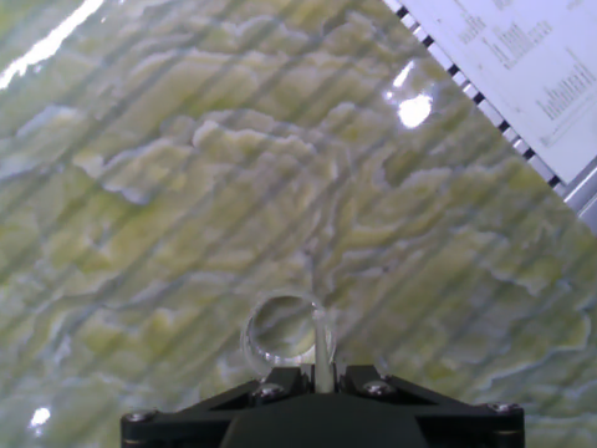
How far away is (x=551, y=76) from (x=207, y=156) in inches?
14.44

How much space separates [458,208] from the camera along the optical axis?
22.46 inches

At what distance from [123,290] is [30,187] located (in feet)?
0.43

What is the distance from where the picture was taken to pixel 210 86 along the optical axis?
560 millimetres

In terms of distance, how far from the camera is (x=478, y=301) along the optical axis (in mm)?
571

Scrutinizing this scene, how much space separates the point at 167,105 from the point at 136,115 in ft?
0.10

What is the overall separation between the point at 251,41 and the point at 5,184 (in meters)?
0.27

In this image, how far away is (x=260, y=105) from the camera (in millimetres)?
562

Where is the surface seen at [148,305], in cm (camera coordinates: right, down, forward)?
(-14.4, 7.9, 55.5)

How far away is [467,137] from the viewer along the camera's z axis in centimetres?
57.2

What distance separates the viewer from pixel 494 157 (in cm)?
57.3

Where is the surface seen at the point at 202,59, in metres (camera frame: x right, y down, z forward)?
(-0.094, -0.162, 0.560)

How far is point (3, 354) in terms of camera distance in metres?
0.55

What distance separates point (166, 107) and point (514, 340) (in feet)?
1.39

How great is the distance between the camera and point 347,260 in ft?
1.85

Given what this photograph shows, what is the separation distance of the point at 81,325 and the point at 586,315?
50.9cm

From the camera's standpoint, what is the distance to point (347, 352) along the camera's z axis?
1.850 ft

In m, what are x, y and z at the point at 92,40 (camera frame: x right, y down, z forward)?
(-0.197, -0.176, 0.556)
